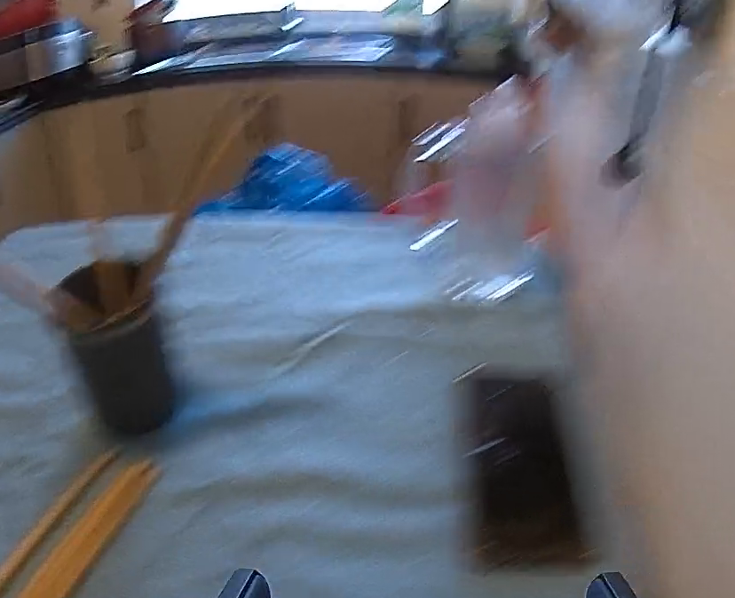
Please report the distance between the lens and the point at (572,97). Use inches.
Approx. 37.1 inches.

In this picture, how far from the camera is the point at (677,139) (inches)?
Approx. 20.0 inches.

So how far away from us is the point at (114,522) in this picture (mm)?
Approx. 286 millimetres.

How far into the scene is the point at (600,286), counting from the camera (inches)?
Approx. 28.8 inches.

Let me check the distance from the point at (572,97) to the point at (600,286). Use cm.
Approx. 43.2 centimetres.

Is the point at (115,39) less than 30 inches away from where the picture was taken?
No.

